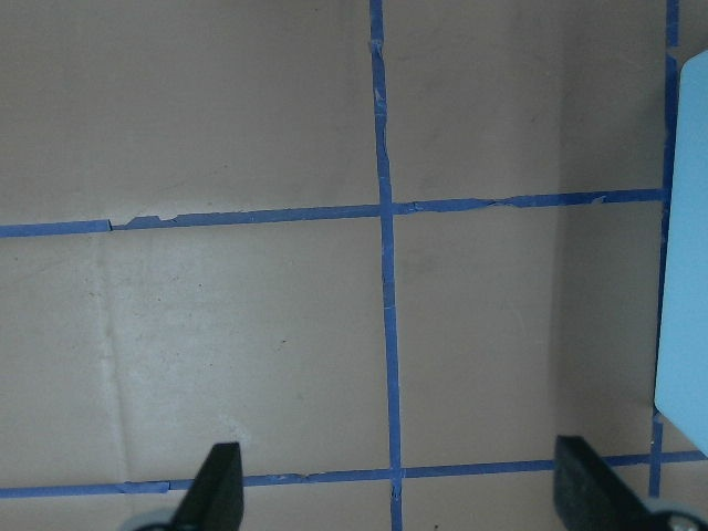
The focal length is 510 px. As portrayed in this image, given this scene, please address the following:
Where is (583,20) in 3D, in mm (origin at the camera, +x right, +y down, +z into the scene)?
(181, -196, 409)

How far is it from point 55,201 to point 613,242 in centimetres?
47.1

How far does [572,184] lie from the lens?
1.410 feet

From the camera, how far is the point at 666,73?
0.42 m

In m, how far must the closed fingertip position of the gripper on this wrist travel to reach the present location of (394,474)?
0.34

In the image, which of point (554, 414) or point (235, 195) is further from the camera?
point (554, 414)

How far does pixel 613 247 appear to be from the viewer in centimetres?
43.8

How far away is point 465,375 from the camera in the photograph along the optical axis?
455mm

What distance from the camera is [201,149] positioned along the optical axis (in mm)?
422

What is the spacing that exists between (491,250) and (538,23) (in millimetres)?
185

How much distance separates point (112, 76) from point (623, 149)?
16.58 inches

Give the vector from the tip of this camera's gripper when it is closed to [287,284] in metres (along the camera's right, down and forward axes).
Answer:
(-0.071, -0.041, 0.281)

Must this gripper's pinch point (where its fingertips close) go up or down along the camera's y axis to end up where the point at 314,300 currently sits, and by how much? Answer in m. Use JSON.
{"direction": "up", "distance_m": 0.028}

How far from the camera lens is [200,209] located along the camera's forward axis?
16.93 inches

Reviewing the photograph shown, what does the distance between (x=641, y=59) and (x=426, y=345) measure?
29.3cm

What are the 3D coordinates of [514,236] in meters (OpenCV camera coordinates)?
(0.134, -0.025, 0.436)

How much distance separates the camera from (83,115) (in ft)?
1.37

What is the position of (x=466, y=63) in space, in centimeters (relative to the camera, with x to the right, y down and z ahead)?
(8.8, -16.2, 41.3)

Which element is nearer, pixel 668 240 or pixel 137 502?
pixel 668 240

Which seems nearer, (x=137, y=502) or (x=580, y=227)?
(x=580, y=227)

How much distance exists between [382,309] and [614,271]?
0.663ft

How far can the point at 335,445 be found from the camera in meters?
0.47

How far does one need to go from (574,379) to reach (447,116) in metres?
0.26

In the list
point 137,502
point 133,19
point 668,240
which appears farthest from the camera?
point 137,502

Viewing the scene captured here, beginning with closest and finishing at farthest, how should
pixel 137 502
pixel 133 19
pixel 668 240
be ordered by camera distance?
pixel 133 19 → pixel 668 240 → pixel 137 502

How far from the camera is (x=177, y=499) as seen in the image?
47.2 cm

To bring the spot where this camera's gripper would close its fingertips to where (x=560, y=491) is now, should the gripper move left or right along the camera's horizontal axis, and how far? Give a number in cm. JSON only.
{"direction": "right", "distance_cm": 4.4}
